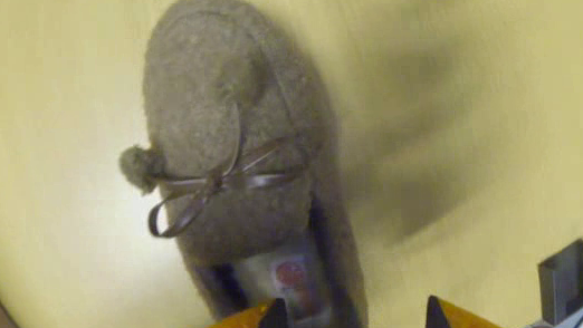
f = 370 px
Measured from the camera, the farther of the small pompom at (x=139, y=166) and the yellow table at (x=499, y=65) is the yellow table.
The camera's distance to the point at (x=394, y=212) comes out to 9 in.
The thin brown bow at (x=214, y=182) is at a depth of 5 in.
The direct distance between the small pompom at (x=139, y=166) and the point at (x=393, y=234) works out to 6 in.
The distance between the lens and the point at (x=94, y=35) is 8 in.
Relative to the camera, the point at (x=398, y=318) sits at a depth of 9 in.
